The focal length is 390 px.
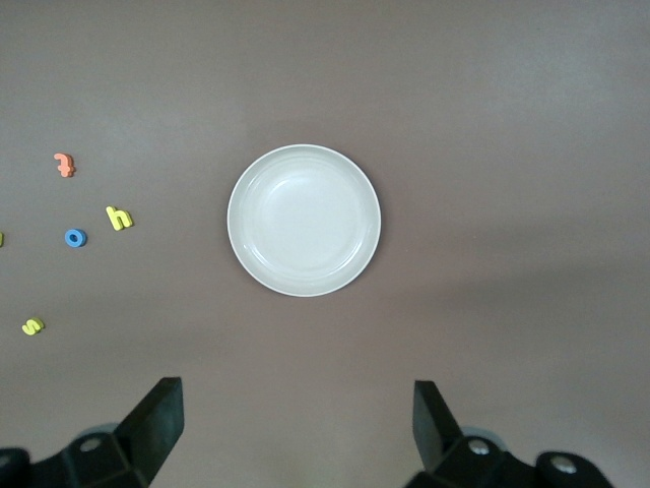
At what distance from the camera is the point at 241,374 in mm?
571

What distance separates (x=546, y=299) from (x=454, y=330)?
131 millimetres

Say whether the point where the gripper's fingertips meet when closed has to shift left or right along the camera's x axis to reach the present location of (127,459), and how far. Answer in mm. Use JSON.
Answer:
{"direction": "left", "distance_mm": 45}

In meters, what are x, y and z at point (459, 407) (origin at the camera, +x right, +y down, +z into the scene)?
(0.190, 0.233, 0.563)

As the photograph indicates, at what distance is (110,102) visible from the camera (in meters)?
0.509

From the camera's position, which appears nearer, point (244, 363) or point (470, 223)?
point (470, 223)

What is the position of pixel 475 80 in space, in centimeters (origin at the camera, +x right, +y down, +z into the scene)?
(18.6, -20.6, 48.9)

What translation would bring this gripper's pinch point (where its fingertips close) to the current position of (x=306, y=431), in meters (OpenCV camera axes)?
(-0.021, 0.216, 0.416)

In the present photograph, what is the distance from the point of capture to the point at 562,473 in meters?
0.092

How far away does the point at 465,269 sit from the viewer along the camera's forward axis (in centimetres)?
53.0

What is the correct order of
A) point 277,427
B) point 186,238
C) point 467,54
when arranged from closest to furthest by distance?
point 467,54 → point 186,238 → point 277,427

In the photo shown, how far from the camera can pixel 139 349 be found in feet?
1.881

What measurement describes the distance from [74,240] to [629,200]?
0.749 m

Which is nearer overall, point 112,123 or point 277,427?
point 112,123

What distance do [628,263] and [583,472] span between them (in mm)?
547

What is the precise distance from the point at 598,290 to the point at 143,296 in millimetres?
630

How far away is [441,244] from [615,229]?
0.229 meters

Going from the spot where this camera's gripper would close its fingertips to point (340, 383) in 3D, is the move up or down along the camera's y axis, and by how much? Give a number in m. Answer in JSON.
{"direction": "down", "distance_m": 0.139}

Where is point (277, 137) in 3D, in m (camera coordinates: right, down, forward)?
(-0.065, -0.140, 0.511)

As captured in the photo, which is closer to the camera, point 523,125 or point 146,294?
point 523,125

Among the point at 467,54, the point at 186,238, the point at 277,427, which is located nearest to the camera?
the point at 467,54

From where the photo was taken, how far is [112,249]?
0.547 metres

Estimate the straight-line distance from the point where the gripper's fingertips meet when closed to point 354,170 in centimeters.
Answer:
37.2

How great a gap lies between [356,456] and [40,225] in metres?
0.565

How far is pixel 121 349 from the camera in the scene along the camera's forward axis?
57.4 centimetres

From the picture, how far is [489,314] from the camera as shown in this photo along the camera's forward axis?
1.767 feet

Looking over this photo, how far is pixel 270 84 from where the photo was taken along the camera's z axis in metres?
0.499
